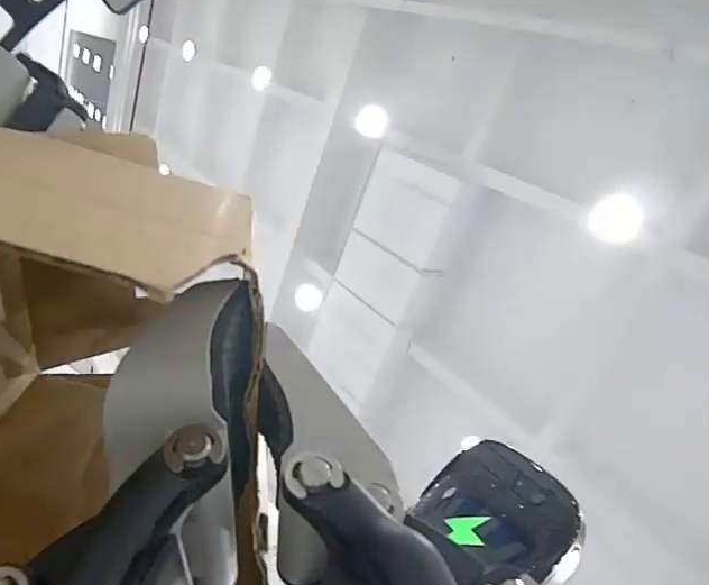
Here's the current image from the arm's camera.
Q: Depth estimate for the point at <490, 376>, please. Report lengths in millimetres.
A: 8520 millimetres from the camera.
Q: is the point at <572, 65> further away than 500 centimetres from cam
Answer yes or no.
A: yes
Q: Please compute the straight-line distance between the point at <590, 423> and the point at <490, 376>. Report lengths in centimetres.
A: Roughly 147.6 centimetres in a straight line.
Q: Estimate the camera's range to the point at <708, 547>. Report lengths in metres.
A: 6.690 metres or so.
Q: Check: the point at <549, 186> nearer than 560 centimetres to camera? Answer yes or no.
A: no
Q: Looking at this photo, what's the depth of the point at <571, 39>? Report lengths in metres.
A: The depth is 7.846 metres.
